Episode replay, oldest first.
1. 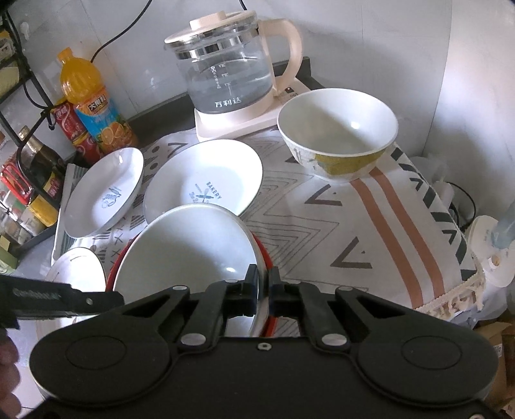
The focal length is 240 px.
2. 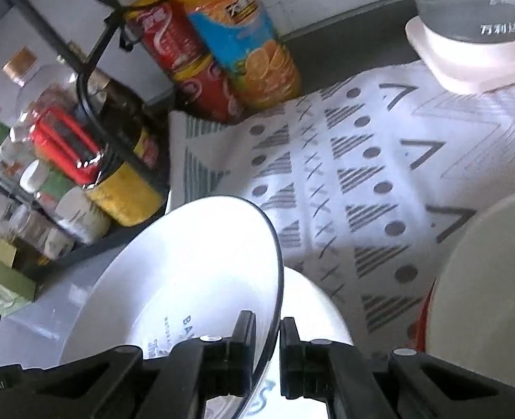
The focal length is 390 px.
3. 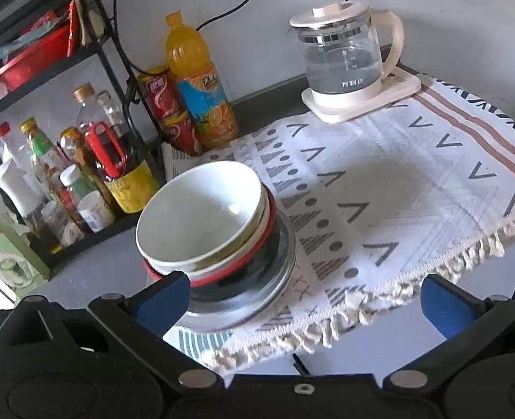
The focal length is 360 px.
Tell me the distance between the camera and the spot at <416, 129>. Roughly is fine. 55 centimetres
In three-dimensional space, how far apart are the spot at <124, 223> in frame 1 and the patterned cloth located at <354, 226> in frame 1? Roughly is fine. 33 centimetres
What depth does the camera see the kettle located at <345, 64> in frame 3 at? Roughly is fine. 57 centimetres
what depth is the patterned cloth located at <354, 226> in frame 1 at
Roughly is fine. 26 centimetres
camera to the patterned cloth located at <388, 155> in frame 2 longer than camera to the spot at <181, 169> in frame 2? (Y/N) N
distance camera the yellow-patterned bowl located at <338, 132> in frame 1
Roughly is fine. 33 centimetres
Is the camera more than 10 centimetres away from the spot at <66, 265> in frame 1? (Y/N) Y
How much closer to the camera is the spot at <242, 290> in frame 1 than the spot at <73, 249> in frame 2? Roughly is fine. 41 centimetres
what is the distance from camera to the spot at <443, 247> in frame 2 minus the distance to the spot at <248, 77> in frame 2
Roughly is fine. -15 centimetres
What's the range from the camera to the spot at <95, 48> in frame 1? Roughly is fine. 30 centimetres
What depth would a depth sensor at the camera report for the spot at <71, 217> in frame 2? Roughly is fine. 44 centimetres
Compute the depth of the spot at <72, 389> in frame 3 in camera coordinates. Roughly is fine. 5 centimetres
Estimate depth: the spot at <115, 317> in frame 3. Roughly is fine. 8 centimetres
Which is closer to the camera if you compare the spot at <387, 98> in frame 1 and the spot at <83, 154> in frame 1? the spot at <83, 154> in frame 1
